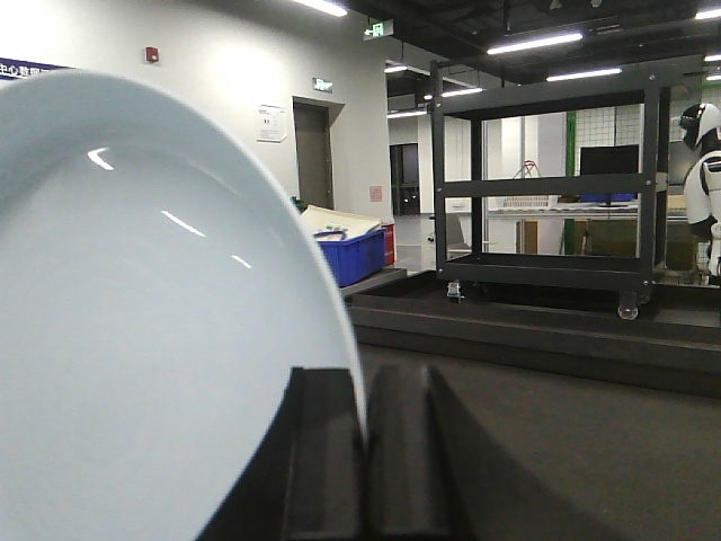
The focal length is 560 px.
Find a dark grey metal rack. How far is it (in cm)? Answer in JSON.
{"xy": [624, 275], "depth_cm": 155.5}
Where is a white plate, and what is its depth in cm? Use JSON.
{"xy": [166, 286], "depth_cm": 16.1}
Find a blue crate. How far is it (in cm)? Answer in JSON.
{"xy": [356, 258], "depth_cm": 193.1}
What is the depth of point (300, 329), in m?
0.15
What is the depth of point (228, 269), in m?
0.16
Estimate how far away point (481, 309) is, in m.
1.34
